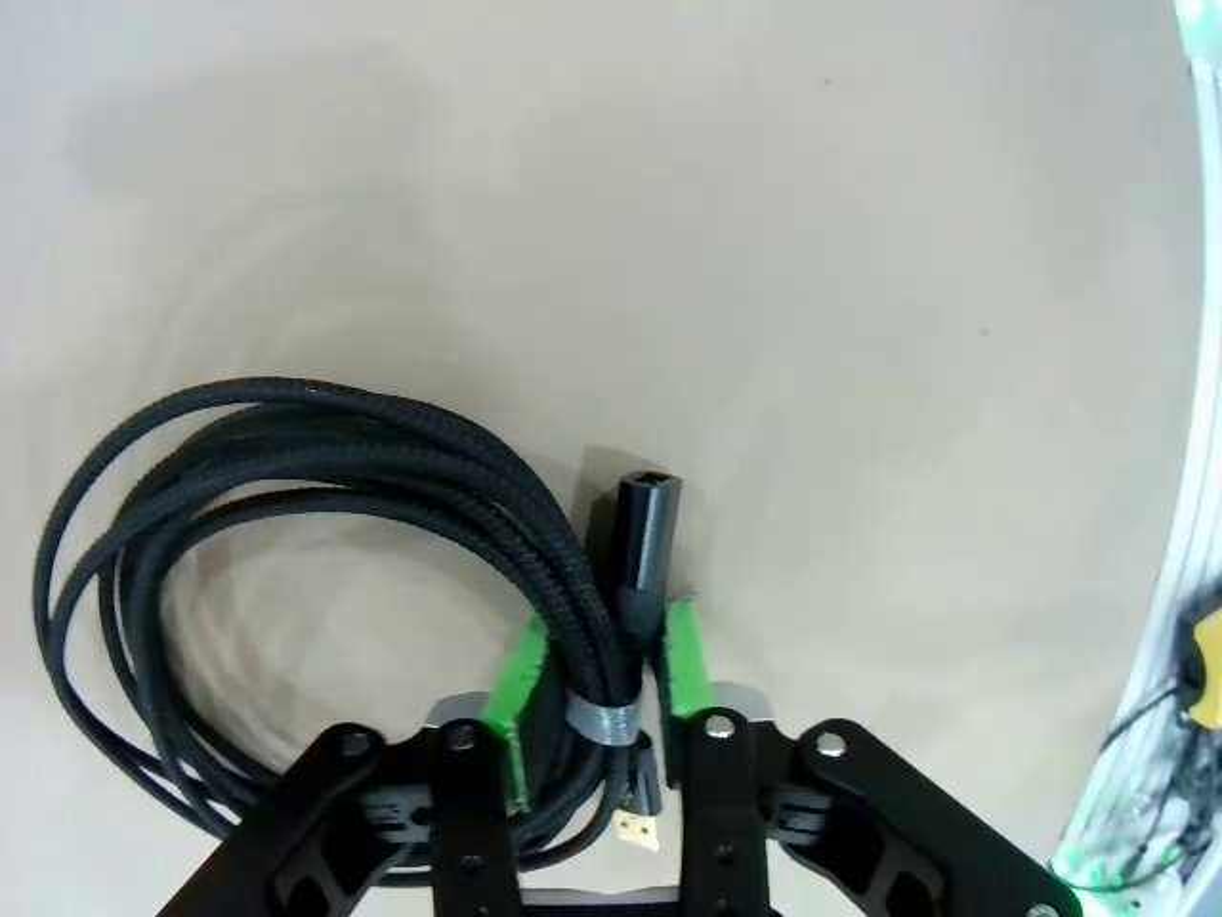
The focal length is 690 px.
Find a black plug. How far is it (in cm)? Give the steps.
Location: (644, 528)
Edges: (630, 635), (650, 472)
Size in the image = sqrt((650 - 630)**2 + (635 - 472)**2) = 164 px
Real size ~ 3.4 cm
Depth = focal length * real size / size in the image = 690 * 3.4 / 164 = 14.3 cm
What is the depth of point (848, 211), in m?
0.129
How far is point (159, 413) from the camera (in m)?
0.118
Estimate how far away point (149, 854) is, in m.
0.170
